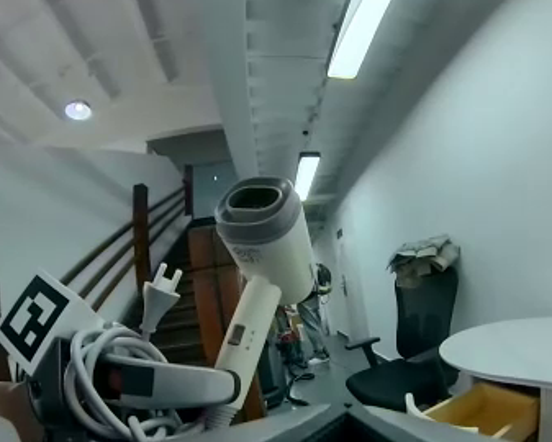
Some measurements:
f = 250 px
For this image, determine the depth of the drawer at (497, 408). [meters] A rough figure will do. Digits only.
0.38

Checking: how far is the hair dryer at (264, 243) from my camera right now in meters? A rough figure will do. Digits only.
0.21

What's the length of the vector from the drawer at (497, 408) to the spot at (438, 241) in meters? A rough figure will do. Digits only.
0.88

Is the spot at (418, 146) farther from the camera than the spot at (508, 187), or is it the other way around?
spot at (418, 146)

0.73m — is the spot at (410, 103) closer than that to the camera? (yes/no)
no

